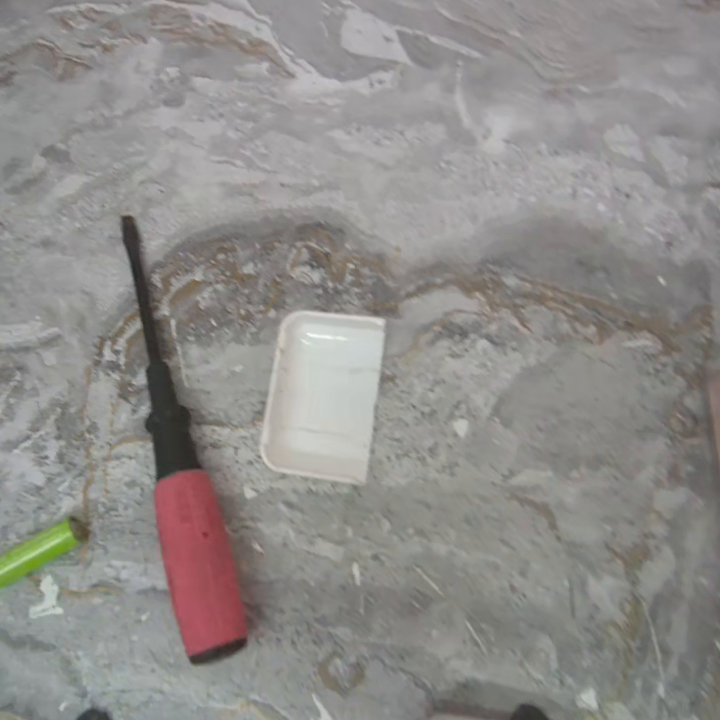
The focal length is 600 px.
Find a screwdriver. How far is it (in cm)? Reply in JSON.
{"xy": [202, 579], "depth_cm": 18.3}
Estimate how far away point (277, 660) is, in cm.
19.4
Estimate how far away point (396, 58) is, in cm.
24.9
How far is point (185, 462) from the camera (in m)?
0.201
